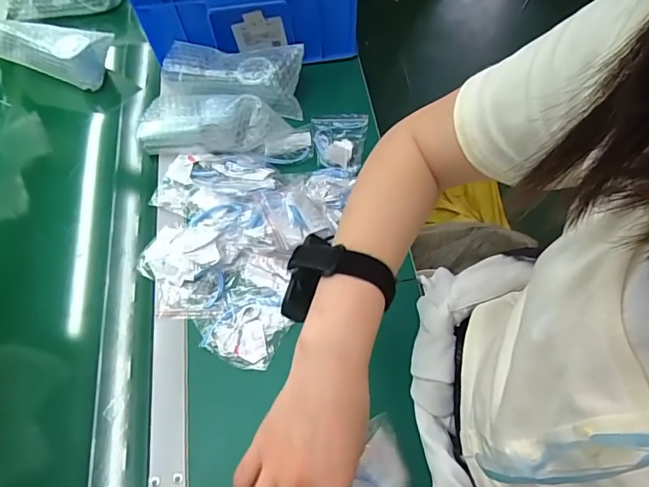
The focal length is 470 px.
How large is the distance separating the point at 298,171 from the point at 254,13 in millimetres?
254

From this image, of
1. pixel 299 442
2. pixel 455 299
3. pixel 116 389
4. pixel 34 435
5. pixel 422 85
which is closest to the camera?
pixel 299 442

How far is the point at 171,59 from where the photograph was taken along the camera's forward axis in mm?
718

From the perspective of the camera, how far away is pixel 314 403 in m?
0.30

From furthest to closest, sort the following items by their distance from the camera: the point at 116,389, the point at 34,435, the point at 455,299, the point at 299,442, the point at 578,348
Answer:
the point at 34,435 > the point at 116,389 > the point at 455,299 > the point at 299,442 > the point at 578,348

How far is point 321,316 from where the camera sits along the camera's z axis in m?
0.31

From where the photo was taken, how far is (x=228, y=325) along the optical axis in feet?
1.89

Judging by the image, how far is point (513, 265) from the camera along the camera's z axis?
44.7 cm

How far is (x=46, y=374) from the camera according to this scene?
2.758ft

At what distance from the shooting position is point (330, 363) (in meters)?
0.30

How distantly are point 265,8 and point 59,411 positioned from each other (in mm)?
777

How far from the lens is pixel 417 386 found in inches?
18.55

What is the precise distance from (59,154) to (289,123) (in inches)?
22.95

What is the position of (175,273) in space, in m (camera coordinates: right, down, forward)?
(-0.191, 0.039, 0.600)

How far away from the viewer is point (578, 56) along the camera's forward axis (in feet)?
0.80

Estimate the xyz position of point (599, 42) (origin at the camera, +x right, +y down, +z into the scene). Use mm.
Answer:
(136, -99, 232)

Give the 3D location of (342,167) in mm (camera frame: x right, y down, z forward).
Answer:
(26, -108, 667)

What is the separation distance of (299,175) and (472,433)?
0.41 m

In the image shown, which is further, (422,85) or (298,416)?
(422,85)

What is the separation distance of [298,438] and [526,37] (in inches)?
86.27

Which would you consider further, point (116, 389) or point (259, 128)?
point (259, 128)

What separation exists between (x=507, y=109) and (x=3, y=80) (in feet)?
3.15

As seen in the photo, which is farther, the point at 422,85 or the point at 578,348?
the point at 422,85
